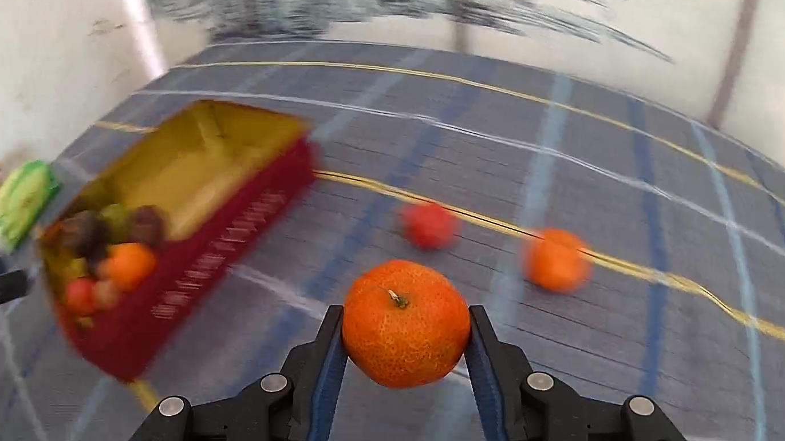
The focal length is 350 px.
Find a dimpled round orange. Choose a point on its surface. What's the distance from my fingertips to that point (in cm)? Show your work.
Where the fingertips would meet: pixel (407, 321), depth ~ 12.9 cm
Dimpled round orange: pixel (405, 316), depth ~ 9.6 cm
Forward = object depth - fingertip depth = 9.6 - 12.9 = -3.3 cm
Right of the fingertips ~ -0.1 cm
Down from the fingertips ~ -1.1 cm
Straight-line distance = sqrt(forward**2 + right**2 + down**2) = sqrt((-3.3)**2 + (-0.1)**2 + (-1.1)**2) = 3.5 cm
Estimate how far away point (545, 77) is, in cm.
42.0
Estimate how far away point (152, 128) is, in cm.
39.2
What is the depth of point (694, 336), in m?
0.166
